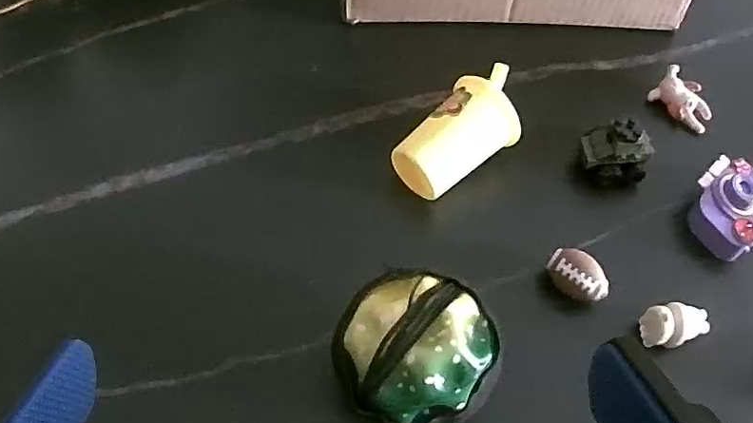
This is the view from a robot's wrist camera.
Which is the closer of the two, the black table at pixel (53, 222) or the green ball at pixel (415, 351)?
The nearer one is the green ball.

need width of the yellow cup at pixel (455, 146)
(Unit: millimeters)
35 mm or so.

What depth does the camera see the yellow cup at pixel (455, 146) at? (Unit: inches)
It's about 10.5 in away.

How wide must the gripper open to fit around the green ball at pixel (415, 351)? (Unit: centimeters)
Probably around 5.7 cm.

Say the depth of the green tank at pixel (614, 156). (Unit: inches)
Approximately 10.8 in.

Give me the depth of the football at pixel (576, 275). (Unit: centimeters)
Somewhere near 24.0 cm.

